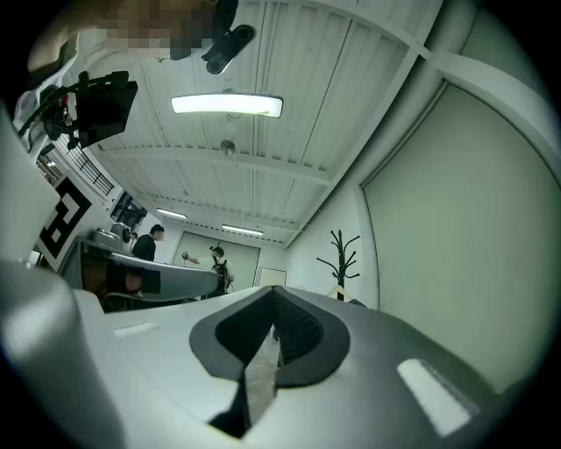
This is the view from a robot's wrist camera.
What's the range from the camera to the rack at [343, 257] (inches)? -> 40 inches.
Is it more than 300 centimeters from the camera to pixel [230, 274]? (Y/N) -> N.
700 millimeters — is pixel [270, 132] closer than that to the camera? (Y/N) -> N.
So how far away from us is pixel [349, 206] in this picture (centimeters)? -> Around 162 centimeters.
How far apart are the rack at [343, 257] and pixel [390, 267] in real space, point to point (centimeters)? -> I'd say 54 centimeters.
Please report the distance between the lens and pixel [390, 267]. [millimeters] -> Around 993 millimeters.
